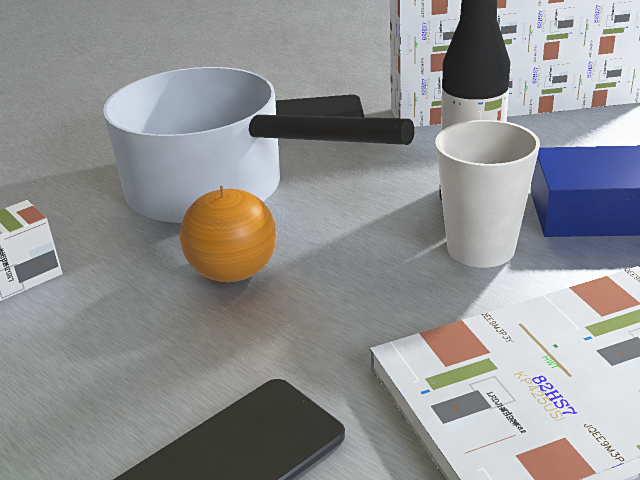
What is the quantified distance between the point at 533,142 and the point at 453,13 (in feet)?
0.86

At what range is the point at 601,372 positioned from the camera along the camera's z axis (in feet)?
1.83

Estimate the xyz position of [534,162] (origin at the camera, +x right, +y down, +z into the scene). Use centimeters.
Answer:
(17.3, -6.3, 65.6)

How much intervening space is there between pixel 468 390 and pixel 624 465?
107 mm

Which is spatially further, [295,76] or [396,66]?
[295,76]

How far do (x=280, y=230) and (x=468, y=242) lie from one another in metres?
0.18

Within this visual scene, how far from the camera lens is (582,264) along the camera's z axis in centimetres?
69.7

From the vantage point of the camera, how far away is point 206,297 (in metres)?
0.69

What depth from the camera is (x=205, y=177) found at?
0.77 m

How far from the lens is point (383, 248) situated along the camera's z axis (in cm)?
73.6

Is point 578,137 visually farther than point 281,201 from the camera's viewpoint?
Yes

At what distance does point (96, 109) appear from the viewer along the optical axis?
1043 mm

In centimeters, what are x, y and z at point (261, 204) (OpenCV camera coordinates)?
(-4.9, -3.0, 68.8)

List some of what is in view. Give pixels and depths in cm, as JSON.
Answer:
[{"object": "pot", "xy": [219, 153], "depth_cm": 75.9}]

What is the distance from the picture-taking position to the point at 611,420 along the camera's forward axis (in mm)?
520

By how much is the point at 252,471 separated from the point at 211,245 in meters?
0.21

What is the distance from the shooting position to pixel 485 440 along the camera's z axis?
512 mm

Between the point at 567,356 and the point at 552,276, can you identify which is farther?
the point at 552,276
